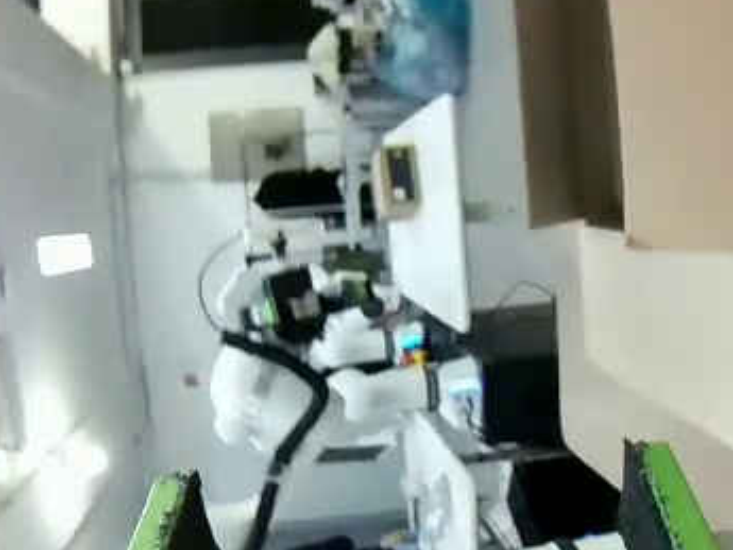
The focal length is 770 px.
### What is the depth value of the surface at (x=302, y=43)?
About 18.0 feet from the camera.

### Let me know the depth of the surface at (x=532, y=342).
The surface at (x=532, y=342) sits about 6.8 feet away.

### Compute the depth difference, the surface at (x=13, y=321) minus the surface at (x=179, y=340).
-6.6 feet.

